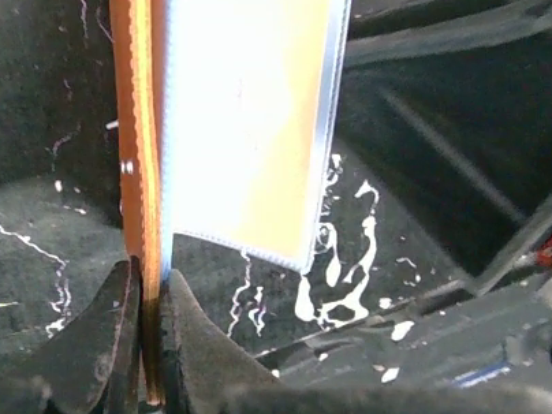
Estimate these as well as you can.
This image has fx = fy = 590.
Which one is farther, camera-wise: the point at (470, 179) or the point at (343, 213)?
the point at (343, 213)
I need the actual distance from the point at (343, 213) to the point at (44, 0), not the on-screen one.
15.0 cm
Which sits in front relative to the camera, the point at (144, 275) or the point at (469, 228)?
the point at (144, 275)
